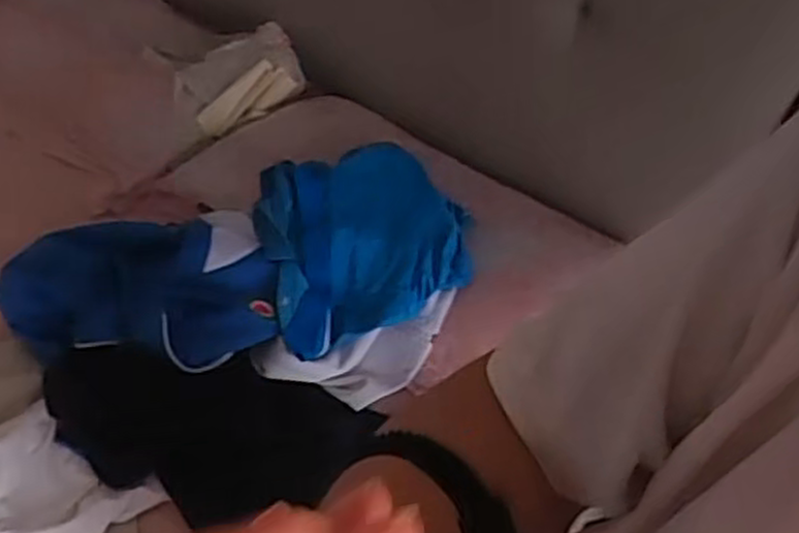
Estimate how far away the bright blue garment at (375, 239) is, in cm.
116.6
